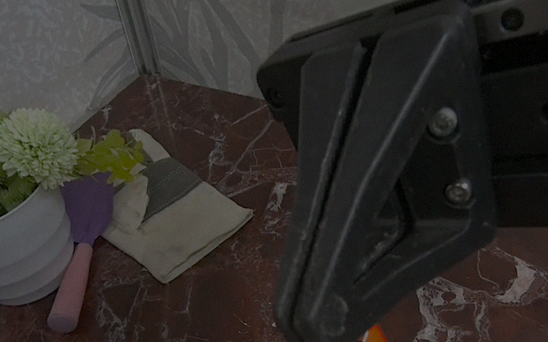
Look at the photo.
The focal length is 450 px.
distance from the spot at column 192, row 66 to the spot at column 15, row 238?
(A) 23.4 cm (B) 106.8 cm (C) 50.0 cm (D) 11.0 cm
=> C
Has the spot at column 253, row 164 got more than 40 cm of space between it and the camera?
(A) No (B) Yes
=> B
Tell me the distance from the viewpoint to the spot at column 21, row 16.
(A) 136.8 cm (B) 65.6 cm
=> B
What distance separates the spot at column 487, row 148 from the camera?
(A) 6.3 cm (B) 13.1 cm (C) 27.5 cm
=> B
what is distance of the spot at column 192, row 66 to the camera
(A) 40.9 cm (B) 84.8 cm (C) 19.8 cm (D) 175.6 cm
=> B
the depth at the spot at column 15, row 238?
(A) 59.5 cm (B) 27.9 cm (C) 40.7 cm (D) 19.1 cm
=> C
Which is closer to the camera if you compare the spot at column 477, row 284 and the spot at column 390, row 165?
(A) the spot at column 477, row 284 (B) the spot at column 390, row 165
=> B
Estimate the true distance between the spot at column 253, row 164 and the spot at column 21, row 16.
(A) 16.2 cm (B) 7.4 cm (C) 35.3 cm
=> C
